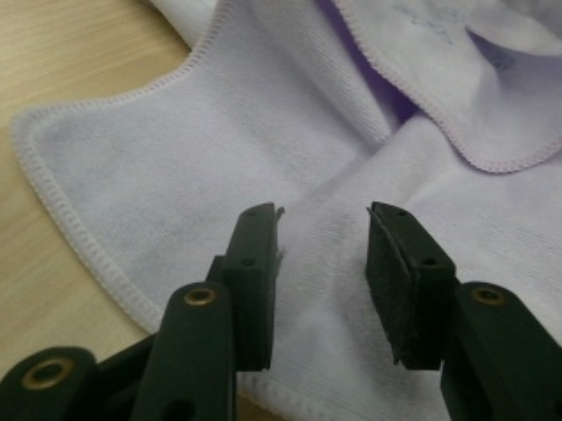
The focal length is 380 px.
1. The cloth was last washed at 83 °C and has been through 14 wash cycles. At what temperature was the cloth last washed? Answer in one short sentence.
The cloth was last washed at 83 °C.
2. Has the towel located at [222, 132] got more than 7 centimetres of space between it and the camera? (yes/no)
yes
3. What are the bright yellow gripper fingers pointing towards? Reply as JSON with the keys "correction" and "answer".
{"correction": "The gripper fingers are black, not bright yellow.", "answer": "a cloth"}
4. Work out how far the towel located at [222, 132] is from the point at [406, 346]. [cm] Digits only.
11.8
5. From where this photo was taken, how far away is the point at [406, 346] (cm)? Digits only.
7.9
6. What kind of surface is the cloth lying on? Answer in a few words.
A light wood-grain surface
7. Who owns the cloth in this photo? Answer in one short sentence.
I can't tell from the photo who owns the cloth.
